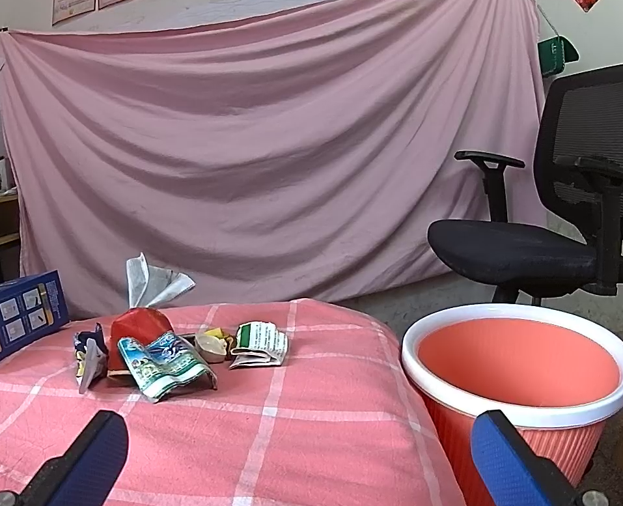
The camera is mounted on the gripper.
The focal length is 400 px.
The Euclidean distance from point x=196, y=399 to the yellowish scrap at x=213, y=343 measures 4 inches.
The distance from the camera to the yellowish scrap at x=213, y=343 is 15 inches.
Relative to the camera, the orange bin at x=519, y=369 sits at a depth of 19 inches.
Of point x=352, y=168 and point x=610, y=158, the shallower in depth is point x=610, y=158.
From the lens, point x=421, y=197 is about 47 inches away.
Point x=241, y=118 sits 46 inches from the camera.
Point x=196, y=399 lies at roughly 11 inches from the camera.
